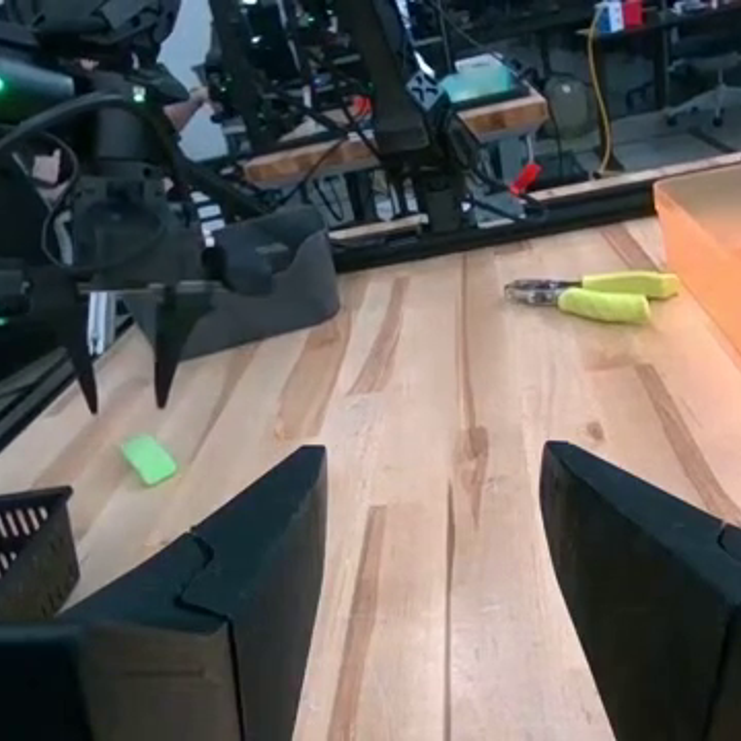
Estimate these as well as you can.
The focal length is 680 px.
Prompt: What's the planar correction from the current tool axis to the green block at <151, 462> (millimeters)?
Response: You'd move 174 mm left and 166 mm down.

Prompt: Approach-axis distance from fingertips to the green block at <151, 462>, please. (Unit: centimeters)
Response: 31.7 cm along the approach axis.

